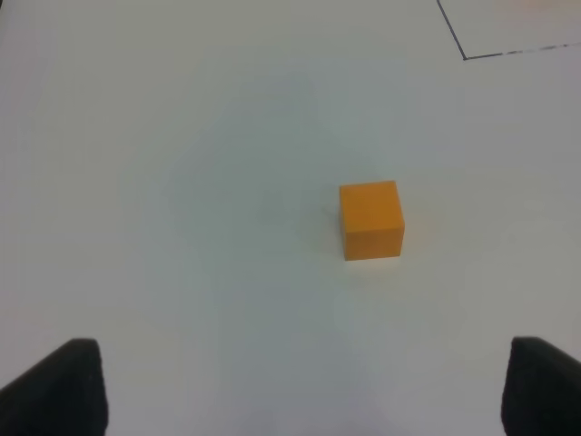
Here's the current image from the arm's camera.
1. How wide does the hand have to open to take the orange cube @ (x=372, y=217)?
Roughly 1.6 inches
